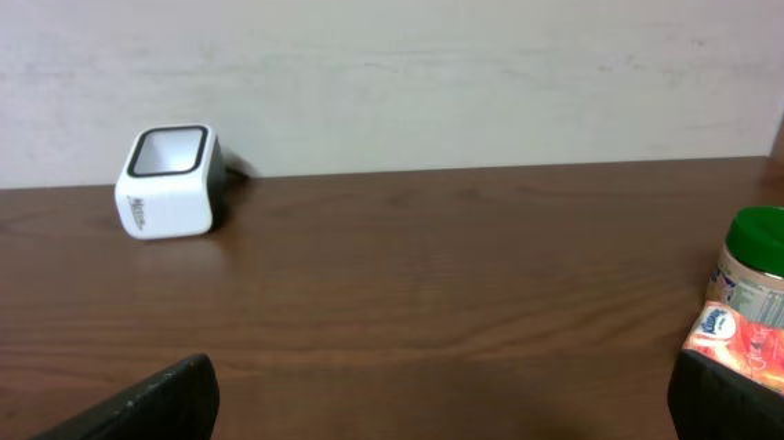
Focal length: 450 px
[request] Say whether the orange tissue pack at (768, 352) is less than 120 mm from the pincer tips. Answer in JSON.
[reply] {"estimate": false}
[request] Report the distance the jar at (783, 246) lies ahead of the fingertips along the gripper's heading. Measure in mm. Roughly is fine. Answer in JSON.
[reply] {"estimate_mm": 201}
[request] how far is the jar at (783, 246) off the gripper centerline, left or right, in mm? Roughly is fine. Answer in JSON. Positive means right.
[reply] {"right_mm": 235}
